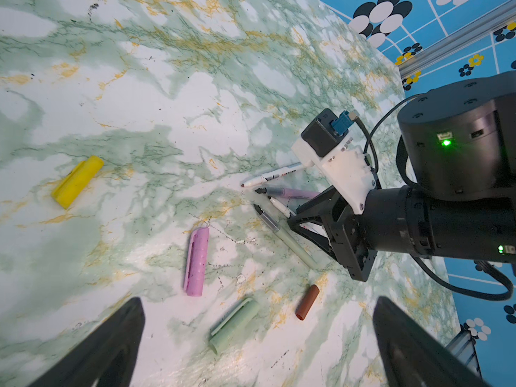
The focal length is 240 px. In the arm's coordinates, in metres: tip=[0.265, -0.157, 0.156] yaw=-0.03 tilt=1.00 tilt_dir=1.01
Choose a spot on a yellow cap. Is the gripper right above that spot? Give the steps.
Yellow cap: pixel (78, 181)
Where the gripper would land: (150, 287)
Gap right in the picture ≈ -0.065 m
Gap up in the picture ≈ 0.071 m
Picture right, in the arm's axes = (cos(yaw), sin(yaw)) = (cos(-0.03), sin(-0.03)) = (1.000, -0.030)
Picture up, in the arm's axes = (-sin(yaw), cos(yaw)) = (0.030, 1.000)
Move = gap right * picture right + gap up * picture up = -0.065 * (1.000, -0.030) + 0.071 * (0.030, 1.000) = (-0.063, 0.073) m
Goal = tip + move = (0.265, -0.157) + (-0.063, 0.073) = (0.202, -0.084) m
Length of the move = sqrt((-0.063)^2 + 0.073^2) = 0.096 m
Lined up (within 0.02 m)? 0.096 >= 0.02, so no
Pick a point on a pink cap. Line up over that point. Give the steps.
Pink cap: pixel (196, 261)
Where the gripper would land: (150, 287)
Gap right in the picture ≈ 0.034 m
Gap up in the picture ≈ 0.020 m
Picture right, in the arm's axes = (cos(yaw), sin(yaw)) = (cos(-0.03), sin(-0.03)) = (1.000, -0.030)
Picture up, in the arm's axes = (-sin(yaw), cos(yaw)) = (0.030, 1.000)
Move = gap right * picture right + gap up * picture up = 0.034 * (1.000, -0.030) + 0.020 * (0.030, 1.000) = (0.035, 0.019) m
Goal = tip + move = (0.265, -0.157) + (0.035, 0.019) = (0.300, -0.138) m
Length of the move = sqrt(0.035^2 + 0.019^2) = 0.040 m
Lined up to begin with (within 0.02 m)? 0.040 >= 0.02, so no
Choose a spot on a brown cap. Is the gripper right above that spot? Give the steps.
Brown cap: pixel (307, 301)
Where the gripper would land: (150, 287)
Gap right in the picture ≈ 0.185 m
Gap up in the picture ≈ -0.022 m
Picture right, in the arm's axes = (cos(yaw), sin(yaw)) = (cos(-0.03), sin(-0.03)) = (1.000, -0.030)
Picture up, in the arm's axes = (-sin(yaw), cos(yaw)) = (0.030, 1.000)
Move = gap right * picture right + gap up * picture up = 0.185 * (1.000, -0.030) + (-0.022) * (0.030, 1.000) = (0.184, -0.028) m
Goal = tip + move = (0.265, -0.157) + (0.184, -0.028) = (0.449, -0.185) m
Length of the move = sqrt(0.184^2 + (-0.028)^2) = 0.186 m
Lined up (within 0.02 m)? 0.186 >= 0.02, so no
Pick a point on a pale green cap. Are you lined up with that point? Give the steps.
Pale green cap: pixel (234, 325)
Where the gripper would land: (150, 287)
Gap right in the picture ≈ 0.079 m
Gap up in the picture ≈ -0.035 m
Picture right, in the arm's axes = (cos(yaw), sin(yaw)) = (cos(-0.03), sin(-0.03)) = (1.000, -0.030)
Picture up, in the arm's axes = (-sin(yaw), cos(yaw)) = (0.030, 1.000)
Move = gap right * picture right + gap up * picture up = 0.079 * (1.000, -0.030) + (-0.035) * (0.030, 1.000) = (0.078, -0.037) m
Goal = tip + move = (0.265, -0.157) + (0.078, -0.037) = (0.343, -0.194) m
Length of the move = sqrt(0.078^2 + (-0.037)^2) = 0.086 m
Lined up (within 0.02 m)? 0.086 >= 0.02, so no
